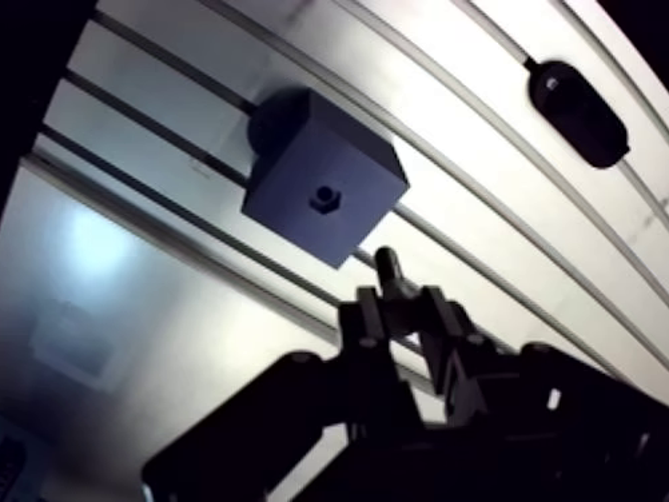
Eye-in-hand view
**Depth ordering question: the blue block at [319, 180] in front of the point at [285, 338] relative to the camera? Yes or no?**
Yes.

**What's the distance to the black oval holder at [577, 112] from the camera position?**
Around 340 millimetres.

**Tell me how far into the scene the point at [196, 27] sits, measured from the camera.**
Around 314 millimetres.

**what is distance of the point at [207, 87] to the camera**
Around 340 millimetres.

